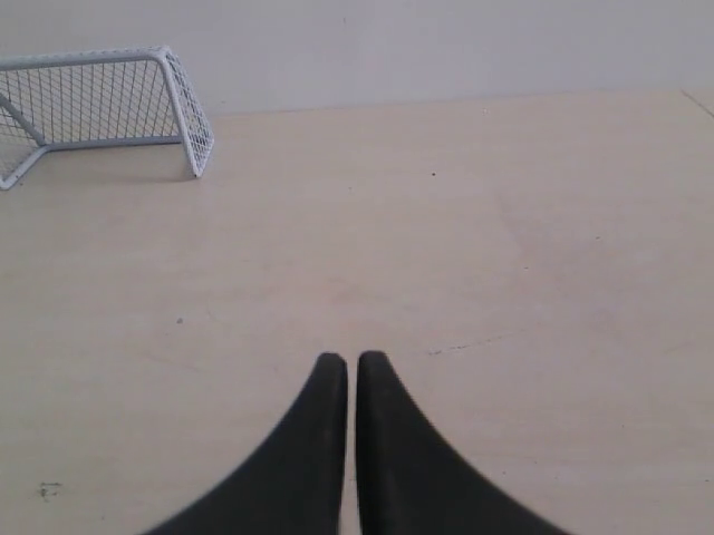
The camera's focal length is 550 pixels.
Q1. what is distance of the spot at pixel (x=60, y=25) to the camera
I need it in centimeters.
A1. Approximately 63.6 centimeters.

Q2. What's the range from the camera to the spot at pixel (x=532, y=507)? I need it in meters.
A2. Approximately 0.266 meters.

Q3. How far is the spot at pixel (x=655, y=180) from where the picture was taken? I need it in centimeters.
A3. Approximately 50.3 centimeters.

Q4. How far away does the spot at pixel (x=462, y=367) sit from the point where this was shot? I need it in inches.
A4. Approximately 13.3 inches.

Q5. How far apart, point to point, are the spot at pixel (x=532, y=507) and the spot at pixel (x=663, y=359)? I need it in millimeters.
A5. Approximately 134 millimeters.

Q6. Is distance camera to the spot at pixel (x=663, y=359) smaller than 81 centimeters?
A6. Yes.

